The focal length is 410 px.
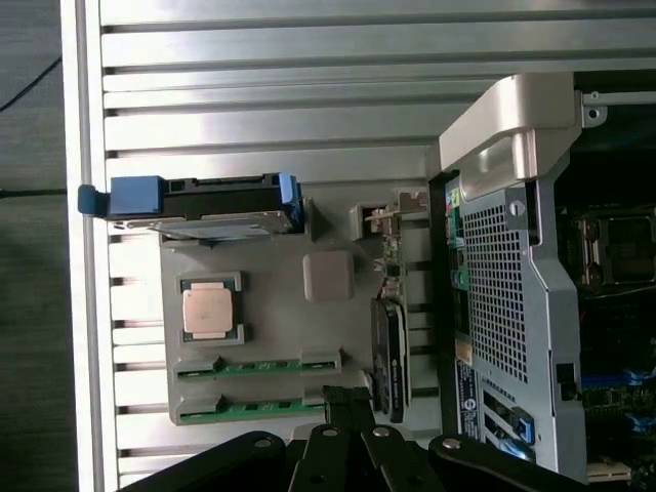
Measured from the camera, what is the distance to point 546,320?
0.708 feet

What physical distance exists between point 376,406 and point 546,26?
399 millimetres

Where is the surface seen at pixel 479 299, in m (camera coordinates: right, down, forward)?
(0.116, 0.037, 0.306)

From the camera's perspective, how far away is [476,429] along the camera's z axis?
362 millimetres

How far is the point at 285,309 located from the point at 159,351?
0.124m

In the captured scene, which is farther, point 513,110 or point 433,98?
point 433,98

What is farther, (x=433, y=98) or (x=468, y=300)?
(x=433, y=98)

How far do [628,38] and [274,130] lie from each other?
1.190ft

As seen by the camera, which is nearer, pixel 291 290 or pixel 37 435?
pixel 291 290

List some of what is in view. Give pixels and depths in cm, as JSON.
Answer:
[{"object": "inner ram stick", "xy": [255, 367], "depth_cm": 35.6}, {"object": "hard drive", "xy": [220, 200], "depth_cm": 22.6}, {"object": "processor", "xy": [210, 310], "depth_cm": 35.5}]

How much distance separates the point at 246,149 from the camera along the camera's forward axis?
38.2cm

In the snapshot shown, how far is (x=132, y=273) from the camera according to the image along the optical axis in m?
0.376

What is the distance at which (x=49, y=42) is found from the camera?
49.10 inches

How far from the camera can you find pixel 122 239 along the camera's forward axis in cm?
37.8

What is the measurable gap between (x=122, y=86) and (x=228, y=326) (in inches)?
9.83

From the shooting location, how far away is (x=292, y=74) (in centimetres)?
38.6

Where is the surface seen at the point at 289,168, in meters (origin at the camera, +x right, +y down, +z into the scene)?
(-0.036, -0.078, 0.382)

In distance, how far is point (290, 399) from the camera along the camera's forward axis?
36.7cm
